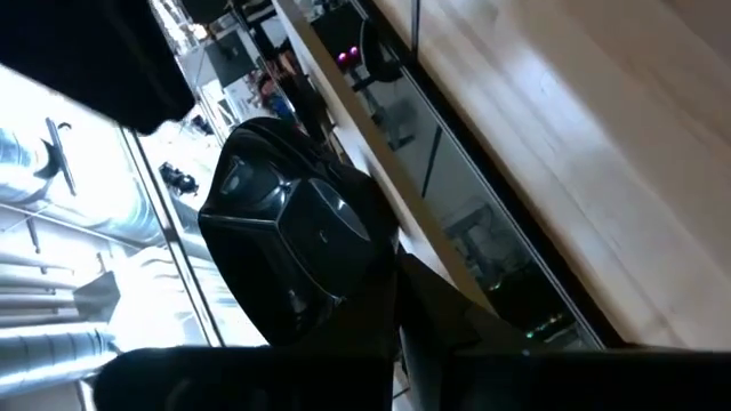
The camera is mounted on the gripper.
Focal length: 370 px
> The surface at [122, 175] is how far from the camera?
About 288.1 centimeters.
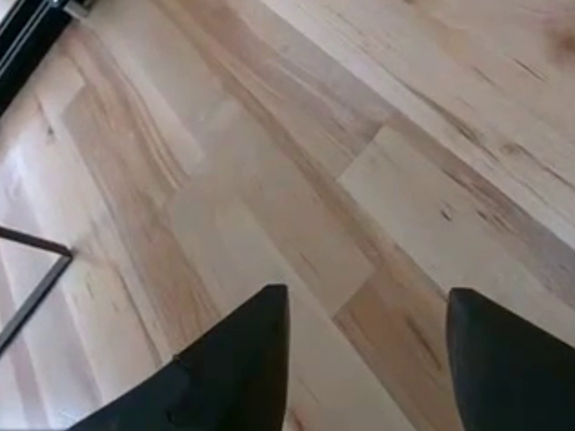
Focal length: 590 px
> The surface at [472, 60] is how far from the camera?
About 25.6 centimeters.
